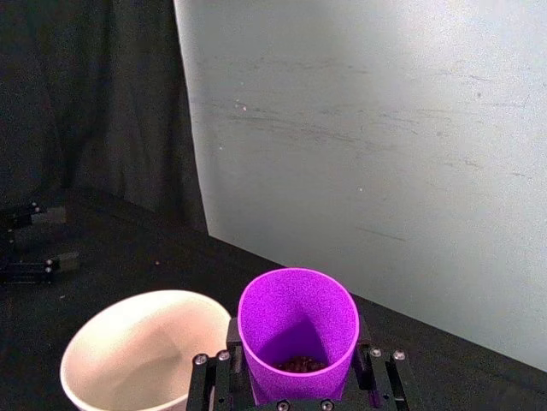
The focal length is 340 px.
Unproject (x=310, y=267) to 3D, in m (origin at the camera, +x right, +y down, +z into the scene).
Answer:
(0.099, 0.161, 0.881)

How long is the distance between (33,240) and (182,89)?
465mm

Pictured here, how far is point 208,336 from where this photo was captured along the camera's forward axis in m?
0.323

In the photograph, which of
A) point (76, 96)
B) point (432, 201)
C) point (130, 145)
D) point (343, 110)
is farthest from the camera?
point (130, 145)

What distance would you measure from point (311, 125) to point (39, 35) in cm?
60.1

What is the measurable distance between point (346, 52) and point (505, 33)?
0.260 metres

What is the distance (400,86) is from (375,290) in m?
0.453

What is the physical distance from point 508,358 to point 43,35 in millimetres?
965

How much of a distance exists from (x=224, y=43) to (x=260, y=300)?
0.802 m

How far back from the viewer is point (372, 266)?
2.538 feet

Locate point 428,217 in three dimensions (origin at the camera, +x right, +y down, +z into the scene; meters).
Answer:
(0.308, 0.022, 0.664)

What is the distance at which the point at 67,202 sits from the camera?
2.394 feet

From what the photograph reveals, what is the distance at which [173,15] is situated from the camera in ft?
2.547

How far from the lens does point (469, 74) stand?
1.811 feet

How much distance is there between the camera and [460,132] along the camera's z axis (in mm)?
586

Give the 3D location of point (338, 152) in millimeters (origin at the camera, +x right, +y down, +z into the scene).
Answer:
(142, -115, 733)

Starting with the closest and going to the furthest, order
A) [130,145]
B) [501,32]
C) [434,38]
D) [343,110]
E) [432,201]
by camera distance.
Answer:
[501,32]
[434,38]
[432,201]
[343,110]
[130,145]

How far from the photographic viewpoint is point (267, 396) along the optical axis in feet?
0.460

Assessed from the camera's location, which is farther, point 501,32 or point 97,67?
point 97,67

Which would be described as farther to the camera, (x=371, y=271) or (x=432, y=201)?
(x=371, y=271)

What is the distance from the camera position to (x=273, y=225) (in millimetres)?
909

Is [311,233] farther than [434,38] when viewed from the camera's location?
Yes

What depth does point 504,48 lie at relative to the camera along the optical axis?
1.692 ft
